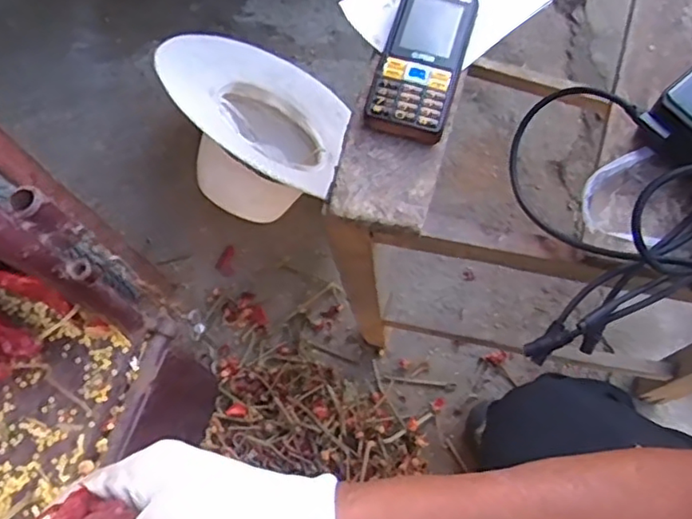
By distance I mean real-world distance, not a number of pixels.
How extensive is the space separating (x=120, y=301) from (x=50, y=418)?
0.320ft

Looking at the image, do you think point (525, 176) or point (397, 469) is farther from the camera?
point (525, 176)

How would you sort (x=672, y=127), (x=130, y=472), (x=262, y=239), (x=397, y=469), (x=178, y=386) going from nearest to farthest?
(x=130, y=472) → (x=672, y=127) → (x=178, y=386) → (x=397, y=469) → (x=262, y=239)

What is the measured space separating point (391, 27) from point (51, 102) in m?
0.716

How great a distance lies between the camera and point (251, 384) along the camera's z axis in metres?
0.812

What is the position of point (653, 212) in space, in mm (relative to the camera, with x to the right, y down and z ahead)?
(213, -32, 414)

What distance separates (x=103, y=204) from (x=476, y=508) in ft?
2.689

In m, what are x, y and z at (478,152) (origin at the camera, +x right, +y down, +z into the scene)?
(0.196, -0.158, 0.901)

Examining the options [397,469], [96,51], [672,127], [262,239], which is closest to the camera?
[672,127]

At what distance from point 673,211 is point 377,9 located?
0.878 ft

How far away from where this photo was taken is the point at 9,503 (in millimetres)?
420

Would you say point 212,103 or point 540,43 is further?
point 540,43

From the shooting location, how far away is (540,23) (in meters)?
0.965

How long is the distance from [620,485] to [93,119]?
0.924m

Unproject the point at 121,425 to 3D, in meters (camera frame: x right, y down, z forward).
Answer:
(-0.155, 0.115, 0.439)

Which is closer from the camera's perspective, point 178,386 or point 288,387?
point 178,386

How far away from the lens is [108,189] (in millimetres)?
958

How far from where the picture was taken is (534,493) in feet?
0.940

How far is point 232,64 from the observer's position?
859 millimetres

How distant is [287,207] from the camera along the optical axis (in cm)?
87.5

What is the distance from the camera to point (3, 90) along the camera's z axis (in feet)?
3.309

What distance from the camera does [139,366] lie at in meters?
0.454

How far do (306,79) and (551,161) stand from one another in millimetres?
390
